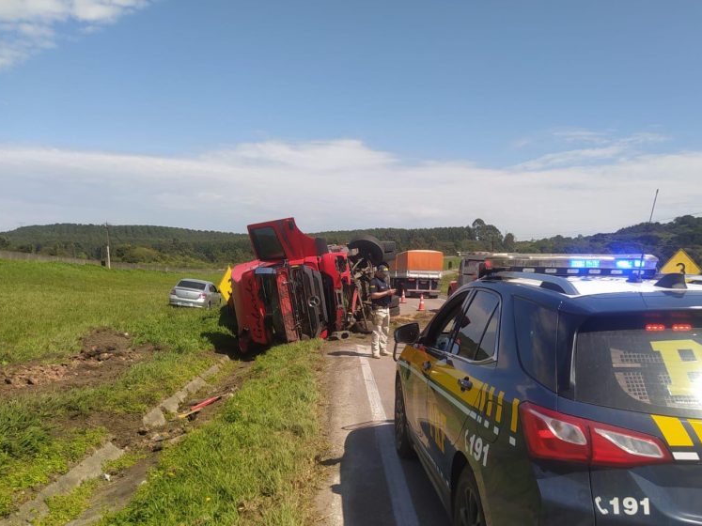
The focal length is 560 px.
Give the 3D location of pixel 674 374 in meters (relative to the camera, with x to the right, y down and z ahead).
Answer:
(1.38, 0.48, 2.36)

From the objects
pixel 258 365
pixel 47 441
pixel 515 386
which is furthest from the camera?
pixel 258 365

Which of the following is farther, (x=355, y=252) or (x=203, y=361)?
(x=355, y=252)

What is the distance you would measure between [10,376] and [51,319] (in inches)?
280

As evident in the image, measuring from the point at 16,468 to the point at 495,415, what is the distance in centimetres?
480

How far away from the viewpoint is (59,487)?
17.8 feet

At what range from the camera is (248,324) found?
1285 centimetres

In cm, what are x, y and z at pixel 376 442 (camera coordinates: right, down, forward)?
(27, 193, 599)

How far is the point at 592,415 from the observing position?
90.8 inches

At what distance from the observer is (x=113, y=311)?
18.6 metres

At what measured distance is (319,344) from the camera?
12044 millimetres

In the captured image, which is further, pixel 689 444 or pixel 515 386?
pixel 515 386

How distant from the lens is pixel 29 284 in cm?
3389

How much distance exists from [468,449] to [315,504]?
77.3 inches

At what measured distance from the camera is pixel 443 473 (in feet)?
11.8

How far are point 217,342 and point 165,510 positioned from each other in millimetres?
9860

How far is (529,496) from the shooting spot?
7.80 feet

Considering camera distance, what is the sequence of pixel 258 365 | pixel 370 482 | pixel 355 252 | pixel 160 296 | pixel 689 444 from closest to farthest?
pixel 689 444 → pixel 370 482 → pixel 258 365 → pixel 355 252 → pixel 160 296

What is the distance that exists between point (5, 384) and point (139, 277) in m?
50.0

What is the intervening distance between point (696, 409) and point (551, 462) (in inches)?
24.9

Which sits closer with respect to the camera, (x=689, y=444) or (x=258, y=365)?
(x=689, y=444)

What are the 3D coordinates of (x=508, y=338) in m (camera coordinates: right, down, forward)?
(0.86, 0.41, 3.02)

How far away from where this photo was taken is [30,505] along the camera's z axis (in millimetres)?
4977
